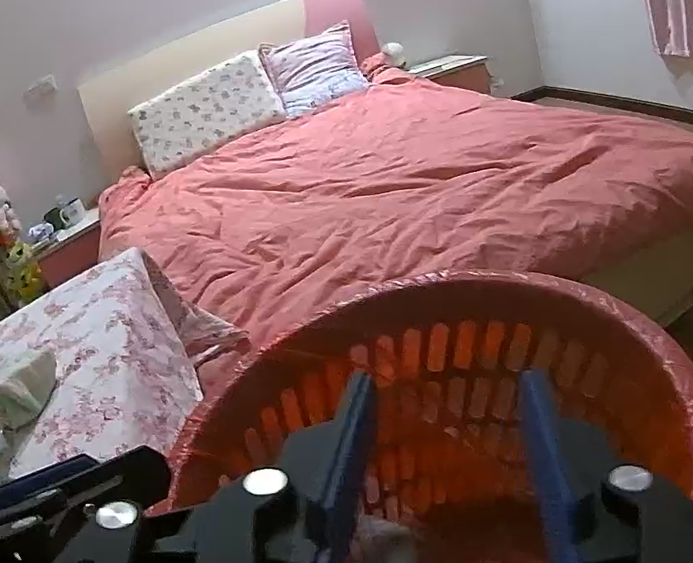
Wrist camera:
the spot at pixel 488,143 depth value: 1.186 m
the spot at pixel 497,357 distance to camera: 0.323 m
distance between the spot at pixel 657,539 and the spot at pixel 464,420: 0.312 m
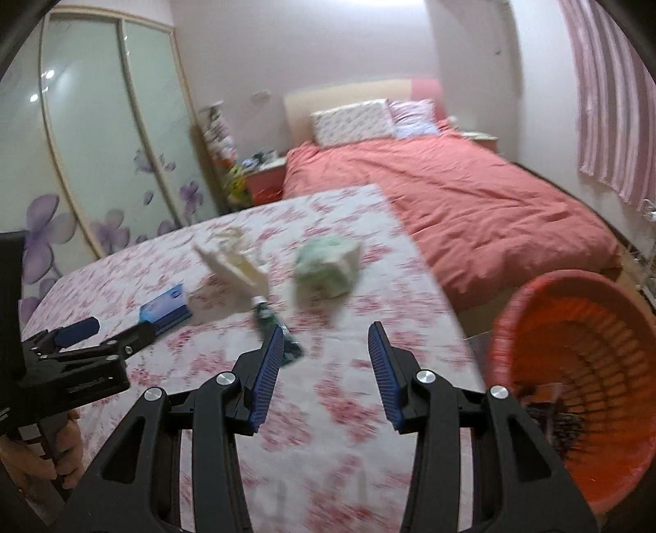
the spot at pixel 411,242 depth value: 0.290 m
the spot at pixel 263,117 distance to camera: 1.947 m
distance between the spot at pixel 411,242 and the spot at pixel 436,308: 0.106 m
